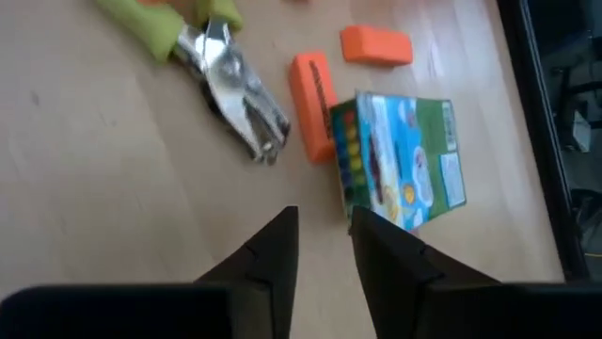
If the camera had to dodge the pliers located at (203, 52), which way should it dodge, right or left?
right
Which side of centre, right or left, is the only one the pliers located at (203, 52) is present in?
left
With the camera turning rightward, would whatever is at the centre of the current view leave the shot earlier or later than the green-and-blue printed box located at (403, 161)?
earlier
